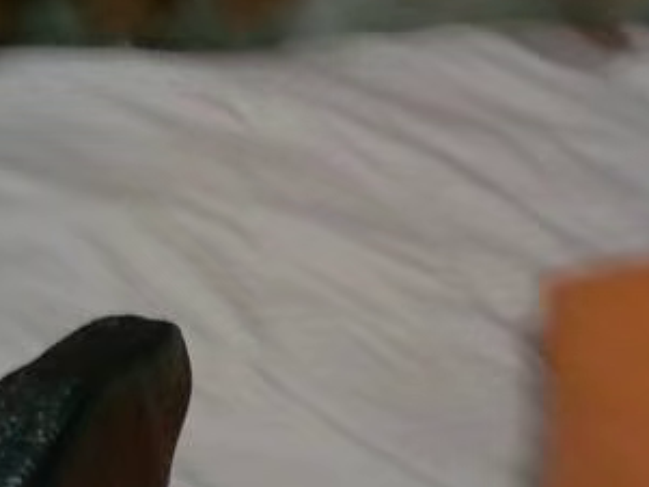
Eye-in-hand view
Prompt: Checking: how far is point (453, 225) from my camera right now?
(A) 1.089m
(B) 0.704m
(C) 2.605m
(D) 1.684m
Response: B

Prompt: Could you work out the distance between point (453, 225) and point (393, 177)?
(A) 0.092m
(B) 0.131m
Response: A

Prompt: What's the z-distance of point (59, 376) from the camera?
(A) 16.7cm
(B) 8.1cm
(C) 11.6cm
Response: B

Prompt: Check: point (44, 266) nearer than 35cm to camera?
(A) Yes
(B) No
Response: B

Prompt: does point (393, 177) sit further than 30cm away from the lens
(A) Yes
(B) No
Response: A

